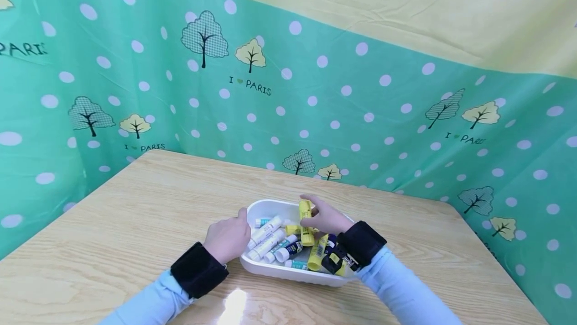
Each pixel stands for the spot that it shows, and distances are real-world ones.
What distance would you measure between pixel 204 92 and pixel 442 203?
82.4 centimetres

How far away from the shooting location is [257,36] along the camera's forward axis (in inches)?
19.33

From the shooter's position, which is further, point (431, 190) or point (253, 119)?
point (431, 190)

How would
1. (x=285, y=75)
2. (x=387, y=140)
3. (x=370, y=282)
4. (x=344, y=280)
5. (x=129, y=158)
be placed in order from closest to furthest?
(x=370, y=282), (x=344, y=280), (x=285, y=75), (x=387, y=140), (x=129, y=158)

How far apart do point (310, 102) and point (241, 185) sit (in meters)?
0.31

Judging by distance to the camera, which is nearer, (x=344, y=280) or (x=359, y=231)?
(x=359, y=231)

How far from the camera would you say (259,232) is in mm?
434

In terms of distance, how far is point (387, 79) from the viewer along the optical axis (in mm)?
496

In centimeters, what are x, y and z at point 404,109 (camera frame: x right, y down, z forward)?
(29.3, -14.6, 53.0)

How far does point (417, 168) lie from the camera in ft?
2.11

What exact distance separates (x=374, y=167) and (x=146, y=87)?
68.9 cm

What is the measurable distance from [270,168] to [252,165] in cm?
5.8

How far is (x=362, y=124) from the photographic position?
574 mm

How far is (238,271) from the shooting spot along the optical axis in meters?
0.40

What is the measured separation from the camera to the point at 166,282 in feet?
0.91

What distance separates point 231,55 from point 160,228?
458 millimetres

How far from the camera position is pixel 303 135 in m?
0.60

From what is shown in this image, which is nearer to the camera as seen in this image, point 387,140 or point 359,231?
point 359,231

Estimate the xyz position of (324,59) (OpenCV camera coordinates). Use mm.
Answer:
(85, -267, 497)

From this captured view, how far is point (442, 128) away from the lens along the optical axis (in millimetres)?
583

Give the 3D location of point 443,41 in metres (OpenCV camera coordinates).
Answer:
(0.318, -0.274, 0.431)

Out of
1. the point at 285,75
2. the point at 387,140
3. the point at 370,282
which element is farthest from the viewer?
the point at 387,140

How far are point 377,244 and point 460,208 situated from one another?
587 millimetres
